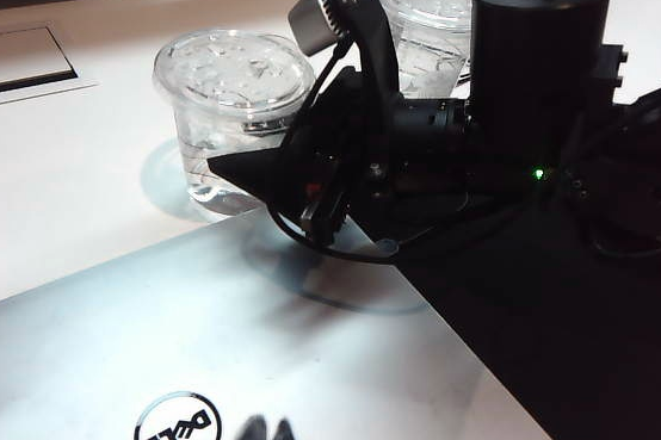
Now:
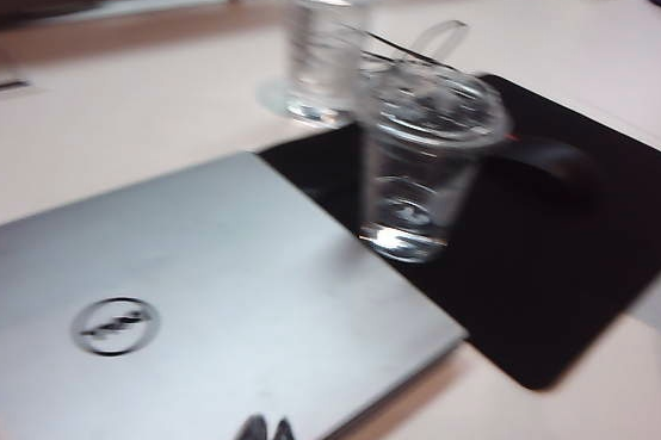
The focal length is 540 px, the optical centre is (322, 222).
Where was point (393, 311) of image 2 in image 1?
[487, 428]
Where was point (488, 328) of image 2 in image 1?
out of view
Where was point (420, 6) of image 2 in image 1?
out of view
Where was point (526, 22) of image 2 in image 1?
[621, 15]
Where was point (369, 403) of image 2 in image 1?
out of view
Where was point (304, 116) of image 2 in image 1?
hidden
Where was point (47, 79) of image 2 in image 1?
[98, 70]
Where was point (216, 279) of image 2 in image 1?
[290, 371]
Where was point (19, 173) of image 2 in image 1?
[71, 199]
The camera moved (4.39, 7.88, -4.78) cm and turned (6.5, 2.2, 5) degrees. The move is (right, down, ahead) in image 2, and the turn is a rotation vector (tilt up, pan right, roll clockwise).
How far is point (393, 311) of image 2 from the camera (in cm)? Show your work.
In image 1: (487, 428)
Lens distortion: small
Corrected for the turn = (487, 428) rotated by (-6.5, -2.2, -5) degrees = (493, 483)
Shift in y = 483 - 311 = 172 px
Pixels from centre = 483 - 222 = 261 px
Depth = (focal length * move down - pixels from centre * move ahead) / shift = (540 * 7.88 - 261 * (-4.78)) / 172 = (4255.2 - (-1247.58)) / 172 = 5502.78 / 172 = 32.0 cm
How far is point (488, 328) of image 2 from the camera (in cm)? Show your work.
In image 1: out of view, so can't triangulate
Depth by eye ≈ 33.9 cm
